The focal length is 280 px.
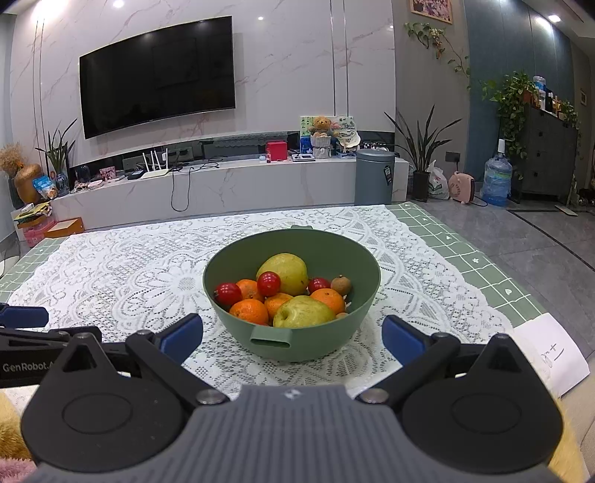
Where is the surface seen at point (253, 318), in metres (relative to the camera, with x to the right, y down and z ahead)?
(-0.043, 0.073, 0.294)

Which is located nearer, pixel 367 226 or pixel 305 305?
pixel 305 305

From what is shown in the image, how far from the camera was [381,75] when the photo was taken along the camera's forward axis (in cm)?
172.9

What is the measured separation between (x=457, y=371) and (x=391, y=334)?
0.045 meters

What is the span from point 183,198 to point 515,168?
109.76 inches

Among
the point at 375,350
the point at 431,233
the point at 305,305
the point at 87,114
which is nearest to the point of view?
the point at 305,305

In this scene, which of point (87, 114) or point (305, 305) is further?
point (87, 114)

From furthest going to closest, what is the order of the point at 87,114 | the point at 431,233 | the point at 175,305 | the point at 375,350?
the point at 87,114 > the point at 431,233 > the point at 175,305 > the point at 375,350

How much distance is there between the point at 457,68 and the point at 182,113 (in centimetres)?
223.7

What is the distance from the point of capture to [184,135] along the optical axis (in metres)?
1.789

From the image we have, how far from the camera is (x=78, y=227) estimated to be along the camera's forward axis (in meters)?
1.669

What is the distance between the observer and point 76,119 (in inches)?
60.27

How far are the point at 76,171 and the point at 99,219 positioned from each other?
622 mm

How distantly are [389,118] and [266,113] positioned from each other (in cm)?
94.0

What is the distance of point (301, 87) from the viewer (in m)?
1.732

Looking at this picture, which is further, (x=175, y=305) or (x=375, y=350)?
(x=175, y=305)

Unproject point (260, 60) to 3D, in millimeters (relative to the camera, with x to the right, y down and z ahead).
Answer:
(-227, -1321, 1599)

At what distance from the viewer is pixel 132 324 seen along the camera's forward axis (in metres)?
0.336

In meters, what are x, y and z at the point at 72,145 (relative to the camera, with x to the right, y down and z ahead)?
(-1.824, -0.867, 1.638)

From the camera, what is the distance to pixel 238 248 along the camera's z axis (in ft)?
1.200

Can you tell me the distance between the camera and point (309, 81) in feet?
5.636

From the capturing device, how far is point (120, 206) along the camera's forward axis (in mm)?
1712

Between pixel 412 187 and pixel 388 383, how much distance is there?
2158 mm
